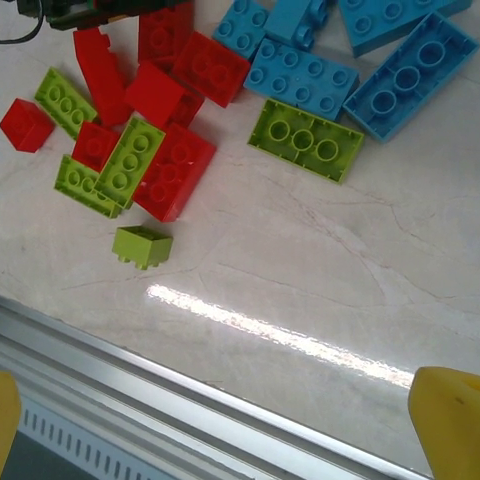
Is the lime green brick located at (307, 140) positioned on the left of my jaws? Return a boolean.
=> False
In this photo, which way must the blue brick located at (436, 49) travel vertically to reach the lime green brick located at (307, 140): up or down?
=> Down
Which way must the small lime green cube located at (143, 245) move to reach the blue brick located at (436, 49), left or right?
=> Right
